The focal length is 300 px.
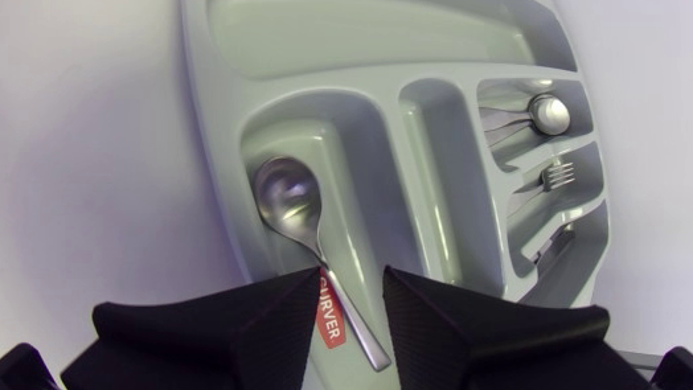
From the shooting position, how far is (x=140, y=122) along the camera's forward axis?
0.107 metres

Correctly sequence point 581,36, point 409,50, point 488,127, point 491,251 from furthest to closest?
point 581,36 → point 488,127 → point 409,50 → point 491,251

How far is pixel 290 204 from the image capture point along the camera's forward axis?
0.396 feet

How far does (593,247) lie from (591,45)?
438 millimetres

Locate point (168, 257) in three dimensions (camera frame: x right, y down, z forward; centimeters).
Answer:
(-7.6, 2.6, 11.0)

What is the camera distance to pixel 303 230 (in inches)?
5.01

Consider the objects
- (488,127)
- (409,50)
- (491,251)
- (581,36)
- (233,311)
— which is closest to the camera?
(233,311)

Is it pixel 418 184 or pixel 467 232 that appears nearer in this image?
pixel 418 184

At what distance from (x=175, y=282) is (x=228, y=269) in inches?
0.99

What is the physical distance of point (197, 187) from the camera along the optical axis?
0.119 meters

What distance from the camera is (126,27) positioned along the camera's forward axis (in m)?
0.100

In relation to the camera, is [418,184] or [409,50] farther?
[409,50]

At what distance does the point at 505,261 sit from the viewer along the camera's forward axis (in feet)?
0.472

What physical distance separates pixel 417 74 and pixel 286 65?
2.56 inches

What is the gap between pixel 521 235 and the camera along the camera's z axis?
207 mm

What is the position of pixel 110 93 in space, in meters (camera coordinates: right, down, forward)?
(-0.107, -0.046, 0.099)

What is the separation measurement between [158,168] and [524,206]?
26.5 centimetres

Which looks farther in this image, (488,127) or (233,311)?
(488,127)

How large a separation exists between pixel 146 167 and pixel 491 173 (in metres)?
0.162

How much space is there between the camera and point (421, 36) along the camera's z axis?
0.187m

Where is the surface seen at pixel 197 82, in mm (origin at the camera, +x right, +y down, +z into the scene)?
(-52, -39, 91)

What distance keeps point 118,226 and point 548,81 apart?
0.296m

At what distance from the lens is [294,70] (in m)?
0.142
